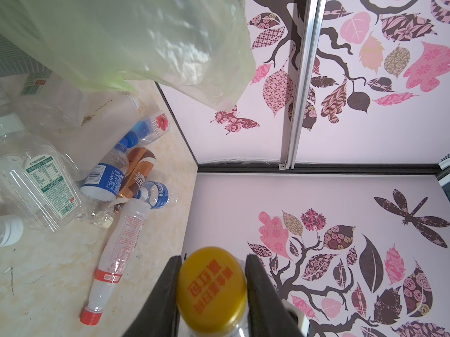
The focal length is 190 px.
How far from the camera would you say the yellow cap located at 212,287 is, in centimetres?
7.4 centimetres
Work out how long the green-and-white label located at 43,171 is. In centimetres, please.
7.5 centimetres
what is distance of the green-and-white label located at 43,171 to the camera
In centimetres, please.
22.0 centimetres
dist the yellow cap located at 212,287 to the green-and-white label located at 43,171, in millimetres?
248 millimetres
